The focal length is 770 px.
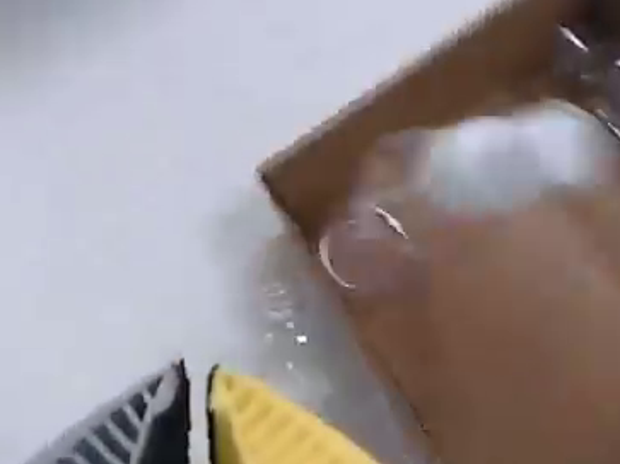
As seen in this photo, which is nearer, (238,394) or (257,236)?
(238,394)

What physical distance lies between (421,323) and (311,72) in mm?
126

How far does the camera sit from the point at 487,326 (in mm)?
301

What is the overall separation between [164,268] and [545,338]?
0.157 metres

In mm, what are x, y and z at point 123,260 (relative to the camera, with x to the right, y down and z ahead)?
(-83, 13, 339)

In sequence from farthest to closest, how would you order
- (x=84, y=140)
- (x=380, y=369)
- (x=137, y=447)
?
1. (x=84, y=140)
2. (x=380, y=369)
3. (x=137, y=447)

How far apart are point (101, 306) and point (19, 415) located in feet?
0.190

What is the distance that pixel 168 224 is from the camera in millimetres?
341

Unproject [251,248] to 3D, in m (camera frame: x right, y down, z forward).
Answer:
(-0.025, 0.007, 0.330)

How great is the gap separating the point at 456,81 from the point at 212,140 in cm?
11.0

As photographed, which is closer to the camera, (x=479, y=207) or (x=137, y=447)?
(x=137, y=447)

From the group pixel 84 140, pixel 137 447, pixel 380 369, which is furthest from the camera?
pixel 84 140

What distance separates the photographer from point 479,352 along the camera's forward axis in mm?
298

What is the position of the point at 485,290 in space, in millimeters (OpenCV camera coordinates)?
(67, 23, 305)

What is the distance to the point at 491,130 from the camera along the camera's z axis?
32.7 centimetres

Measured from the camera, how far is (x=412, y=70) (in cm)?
30.2

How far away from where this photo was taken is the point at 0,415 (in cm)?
32.3

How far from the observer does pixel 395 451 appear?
291mm

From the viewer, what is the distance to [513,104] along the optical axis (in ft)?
1.085

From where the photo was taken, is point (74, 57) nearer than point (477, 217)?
No

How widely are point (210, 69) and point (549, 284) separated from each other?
179mm

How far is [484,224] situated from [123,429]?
229mm

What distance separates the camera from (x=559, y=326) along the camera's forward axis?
297 millimetres
